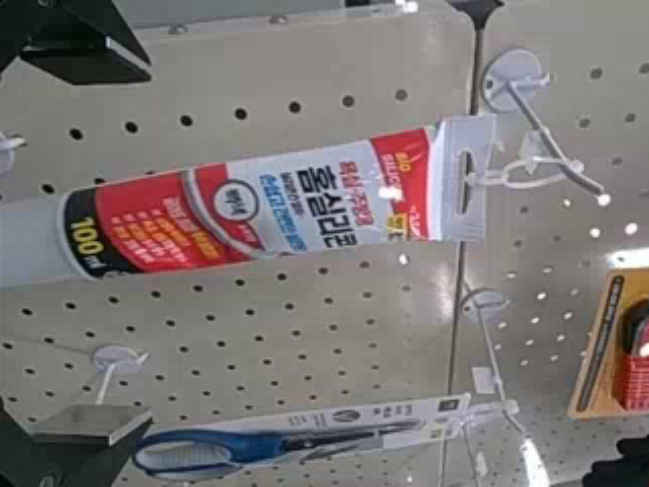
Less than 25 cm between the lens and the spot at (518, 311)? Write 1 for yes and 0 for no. 0
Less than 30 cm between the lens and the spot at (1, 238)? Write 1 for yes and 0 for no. 1
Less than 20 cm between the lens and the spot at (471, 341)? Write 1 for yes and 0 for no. 0
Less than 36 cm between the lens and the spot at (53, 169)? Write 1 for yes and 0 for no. 1
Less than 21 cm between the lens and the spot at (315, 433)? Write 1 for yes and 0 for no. 0
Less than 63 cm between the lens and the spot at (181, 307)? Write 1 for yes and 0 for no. 1
